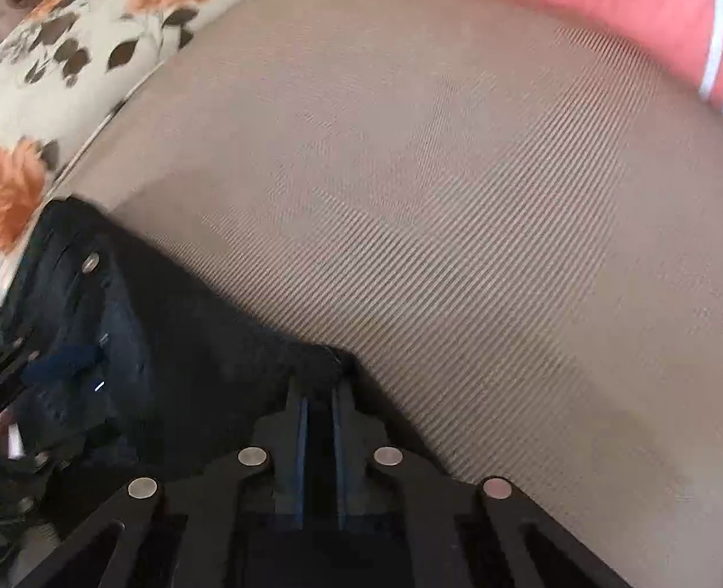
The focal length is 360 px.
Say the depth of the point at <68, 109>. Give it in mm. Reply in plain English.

The camera is separated from the point at <68, 109> by 299 millimetres.

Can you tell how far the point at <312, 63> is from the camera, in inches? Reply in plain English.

Relative to the camera, the point at <312, 63> sits at a depth of 9.5 inches.

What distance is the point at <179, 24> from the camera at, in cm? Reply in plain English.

The z-distance from the camera to the point at <179, 24> is 33.3 centimetres.

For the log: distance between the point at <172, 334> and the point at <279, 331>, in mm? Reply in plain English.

distance from the point at <172, 334> to the point at <279, 331> is roughly 55 millimetres

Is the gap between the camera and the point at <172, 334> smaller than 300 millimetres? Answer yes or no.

yes

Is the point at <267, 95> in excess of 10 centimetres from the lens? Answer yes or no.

yes

